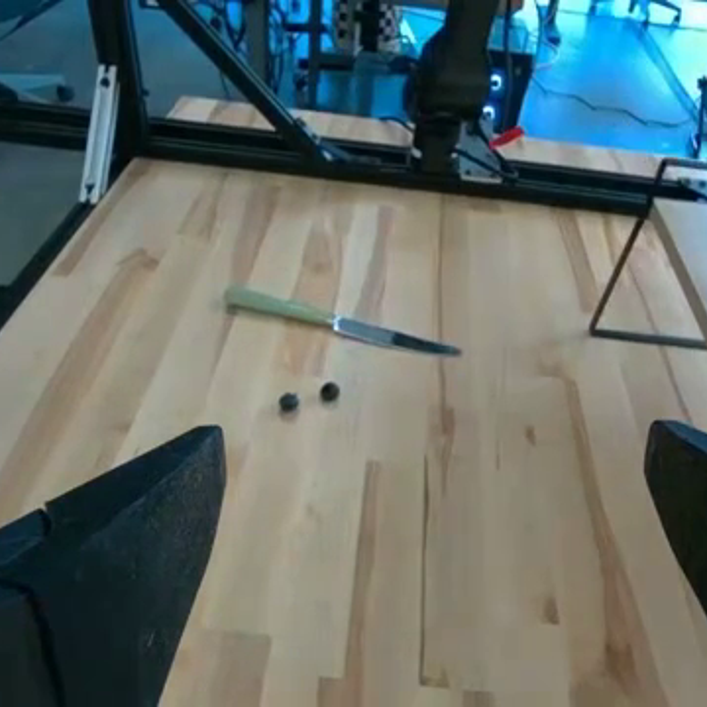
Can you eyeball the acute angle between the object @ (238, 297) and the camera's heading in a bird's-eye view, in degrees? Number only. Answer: 76
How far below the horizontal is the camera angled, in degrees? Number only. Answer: 44
